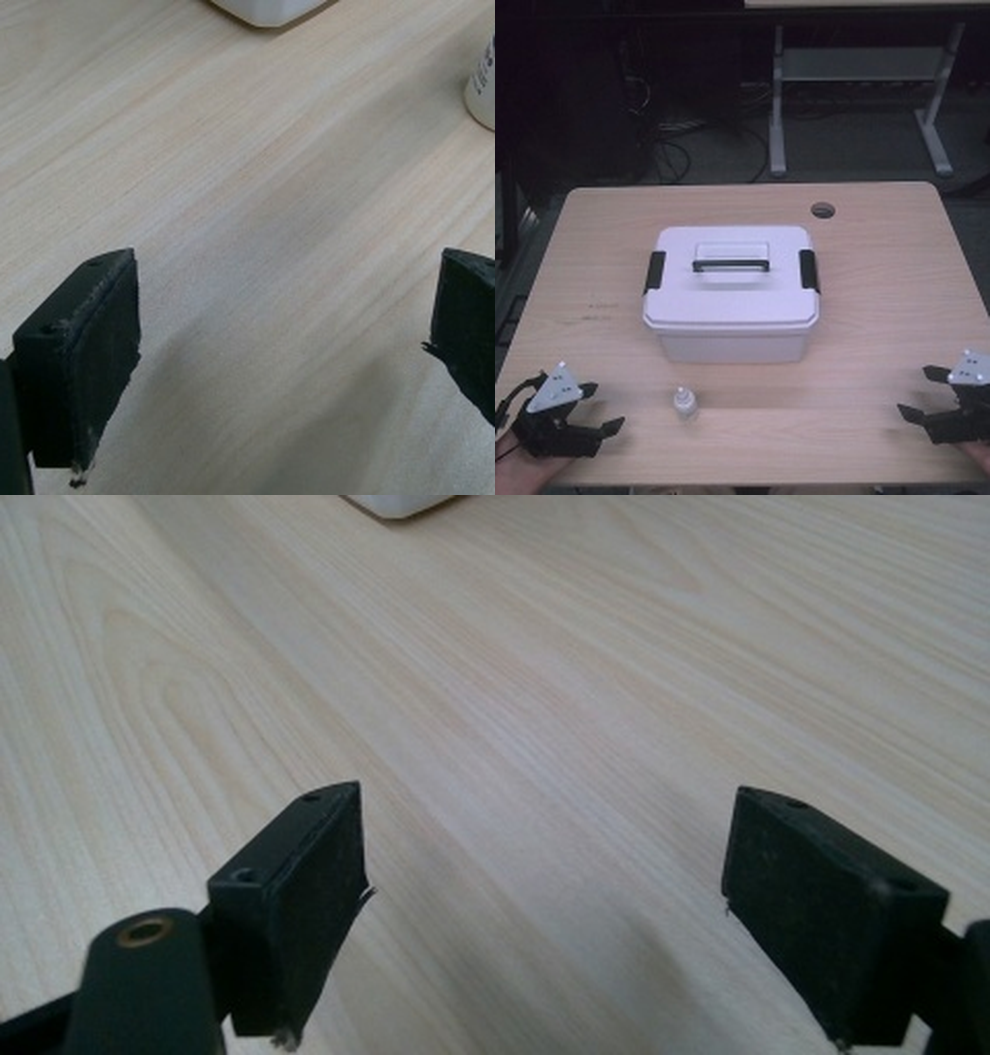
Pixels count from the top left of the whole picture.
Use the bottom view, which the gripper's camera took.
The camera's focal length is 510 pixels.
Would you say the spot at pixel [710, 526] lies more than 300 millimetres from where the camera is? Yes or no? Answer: no
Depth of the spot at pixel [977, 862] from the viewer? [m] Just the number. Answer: 0.130
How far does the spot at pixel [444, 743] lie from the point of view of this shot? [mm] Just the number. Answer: 156
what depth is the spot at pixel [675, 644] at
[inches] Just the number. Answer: 6.9
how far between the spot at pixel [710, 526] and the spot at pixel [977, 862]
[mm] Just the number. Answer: 154
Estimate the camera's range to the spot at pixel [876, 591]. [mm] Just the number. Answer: 187
